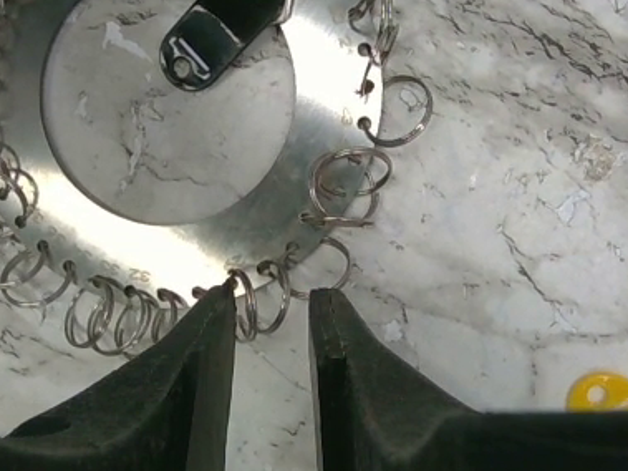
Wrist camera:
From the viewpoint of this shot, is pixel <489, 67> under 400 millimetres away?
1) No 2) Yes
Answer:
2)
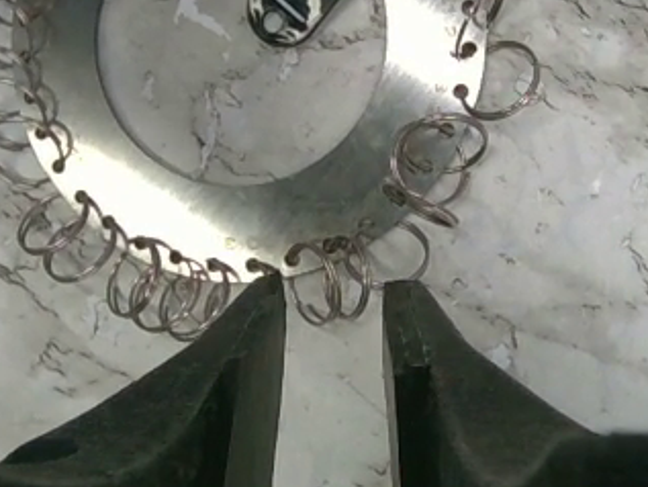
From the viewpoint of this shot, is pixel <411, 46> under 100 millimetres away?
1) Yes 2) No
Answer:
2)
